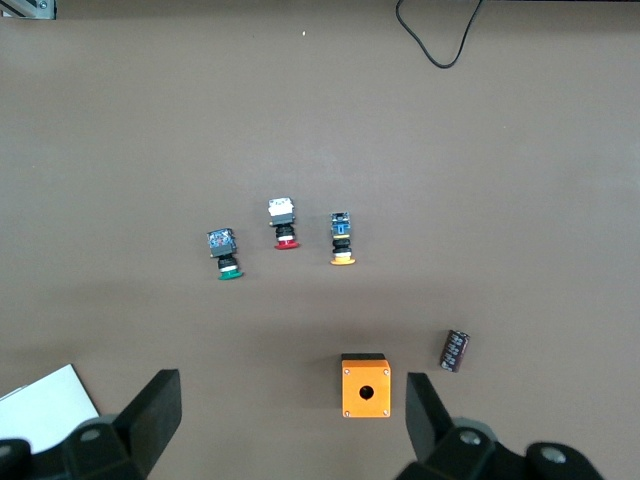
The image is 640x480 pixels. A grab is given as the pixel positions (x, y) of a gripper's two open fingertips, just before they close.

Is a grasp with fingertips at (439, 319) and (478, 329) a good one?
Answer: No

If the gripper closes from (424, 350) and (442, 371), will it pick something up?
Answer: No

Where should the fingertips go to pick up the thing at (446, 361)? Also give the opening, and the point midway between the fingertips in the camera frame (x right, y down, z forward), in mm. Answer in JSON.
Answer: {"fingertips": [[433, 341], [472, 350]], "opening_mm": 66, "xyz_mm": [214, 171, 631]}

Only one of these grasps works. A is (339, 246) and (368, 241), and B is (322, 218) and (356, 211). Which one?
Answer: B

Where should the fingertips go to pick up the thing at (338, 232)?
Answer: [[326, 239], [355, 236]]

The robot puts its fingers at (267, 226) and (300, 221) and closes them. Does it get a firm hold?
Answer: Yes

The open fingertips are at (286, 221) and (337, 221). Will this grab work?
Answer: No

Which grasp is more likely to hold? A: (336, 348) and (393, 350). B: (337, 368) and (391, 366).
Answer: B

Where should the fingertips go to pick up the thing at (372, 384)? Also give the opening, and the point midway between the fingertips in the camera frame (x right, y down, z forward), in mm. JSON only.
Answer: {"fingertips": [[336, 383], [393, 383]], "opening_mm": 90, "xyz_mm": [67, 225, 611]}

